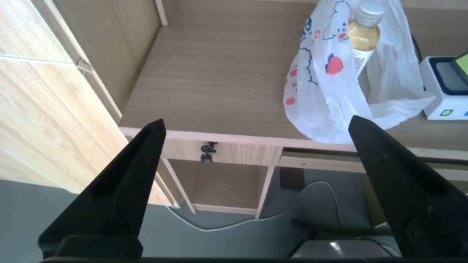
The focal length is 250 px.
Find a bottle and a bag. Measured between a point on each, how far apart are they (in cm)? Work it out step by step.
Bottle: at (363, 33), depth ≈ 36.6 cm
Bag: at (330, 95), depth ≈ 35.7 cm
Gap across the image ≈ 11.1 cm
Depth gap = 36.6 - 35.7 = 0.9 cm
Total distance = √(gap across the image² + depth gap²) = √(11.1² + 0.9²) = 11.1 cm
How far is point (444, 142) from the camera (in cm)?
43.0
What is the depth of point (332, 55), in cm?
34.7
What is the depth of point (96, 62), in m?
0.410
